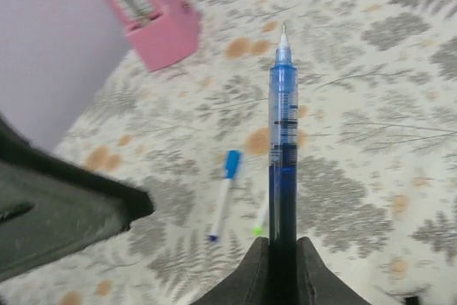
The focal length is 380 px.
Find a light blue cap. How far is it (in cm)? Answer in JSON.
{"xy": [233, 154], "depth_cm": 42.8}
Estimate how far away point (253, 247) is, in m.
0.128
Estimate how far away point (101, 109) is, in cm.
61.4
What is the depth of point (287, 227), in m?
0.127
